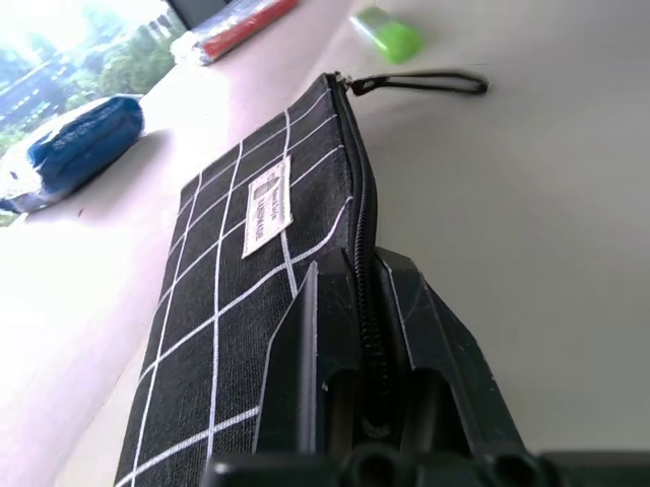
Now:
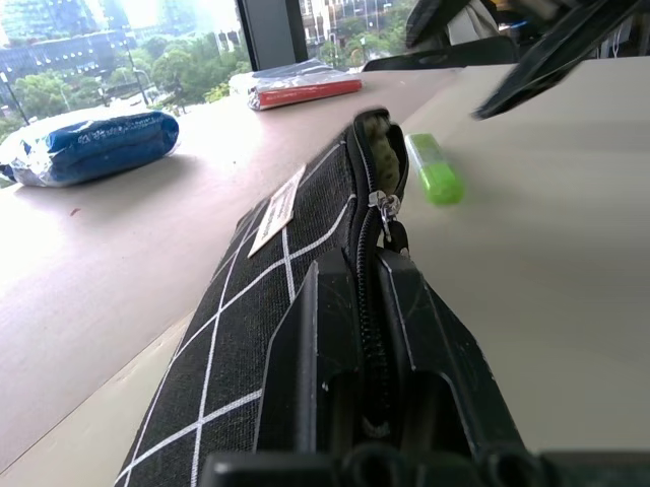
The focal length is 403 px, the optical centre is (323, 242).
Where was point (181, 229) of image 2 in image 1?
[176, 180]
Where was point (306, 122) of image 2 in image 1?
[256, 54]
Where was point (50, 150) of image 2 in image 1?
[34, 166]
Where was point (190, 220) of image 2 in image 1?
[182, 170]
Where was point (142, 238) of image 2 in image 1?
[146, 201]
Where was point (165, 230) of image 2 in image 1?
[163, 187]
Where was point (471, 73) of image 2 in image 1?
out of view
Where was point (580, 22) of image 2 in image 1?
out of view
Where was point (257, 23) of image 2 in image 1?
out of view
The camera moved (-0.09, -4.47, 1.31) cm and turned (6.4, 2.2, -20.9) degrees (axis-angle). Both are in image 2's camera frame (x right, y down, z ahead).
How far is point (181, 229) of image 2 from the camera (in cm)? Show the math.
Match in image 1: (176, 180)
Lens distortion: small
Without the rotation = (176, 180) rotated by (-6.4, -2.2, 20.9) degrees = (185, 173)
Shift in y = 173 - 229 = -56 px
Pixels from centre = 173 - 242 = -69 px
Depth = (focal length * move down - pixels from centre * move ahead) / shift = (403 * (-4.47) - (-69) * 1.31) / (-56) = (-1801.41 - (-90.39)) / (-56) = -1711.02 / (-56) = 30.6 cm
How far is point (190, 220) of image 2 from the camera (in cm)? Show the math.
Match in image 1: (182, 170)
Lens distortion: small
Without the rotation = (182, 170) rotated by (-6.4, -2.2, 20.9) degrees = (195, 166)
Shift in y = 166 - 220 = -54 px
Pixels from centre = 166 - 242 = -76 px
Depth = (focal length * move down - pixels from centre * move ahead) / shift = (403 * (-4.47) - (-76) * 1.31) / (-54) = (-1801.41 - (-99.56)) / (-54) = -1701.85 / (-54) = 31.5 cm
